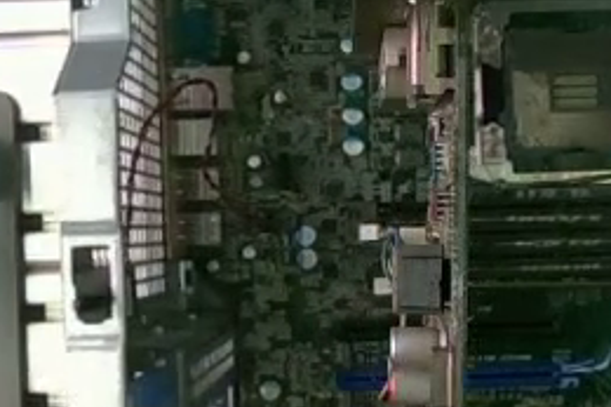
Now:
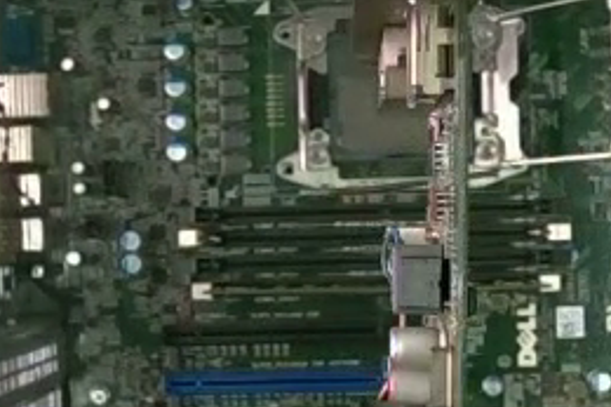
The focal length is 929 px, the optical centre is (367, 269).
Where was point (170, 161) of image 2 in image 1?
[344, 155]
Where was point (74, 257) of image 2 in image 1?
[249, 251]
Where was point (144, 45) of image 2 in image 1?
[316, 39]
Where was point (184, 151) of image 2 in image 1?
[361, 145]
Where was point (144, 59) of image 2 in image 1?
[316, 53]
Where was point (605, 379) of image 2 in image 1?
out of view
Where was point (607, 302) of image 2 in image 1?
out of view
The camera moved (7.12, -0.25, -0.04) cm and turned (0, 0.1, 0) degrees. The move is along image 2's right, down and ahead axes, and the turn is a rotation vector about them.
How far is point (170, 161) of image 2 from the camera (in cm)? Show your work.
Match in image 1: (344, 155)
Lens distortion: small
Without the rotation = (344, 155) rotated by (0, -0.1, 0) degrees = (342, 155)
Shift in x = 342 - 170 = 172 px
Pixels from centre = 342 - 367 = -25 px
Depth = (focal length * move right - pixels from centre * move ahead) / shift = (929 * 7.12 - (-25) * (-0.04)) / 172 = (6614.48 - 1) / 172 = 6613.48 / 172 = 38.5 cm
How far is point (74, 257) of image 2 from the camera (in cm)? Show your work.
Match in image 1: (249, 251)
Lens distortion: small
Without the rotation = (249, 251) rotated by (0, -0.1, 0) degrees = (247, 251)
Shift in x = 247 - 74 = 173 px
Pixels from centre = 247 - 367 = -120 px
Depth = (focal length * move right - pixels from centre * move ahead) / shift = (929 * 7.12 - (-120) * (-0.04)) / 173 = (6614.48 - 4.8) / 173 = 6609.68 / 173 = 38.2 cm
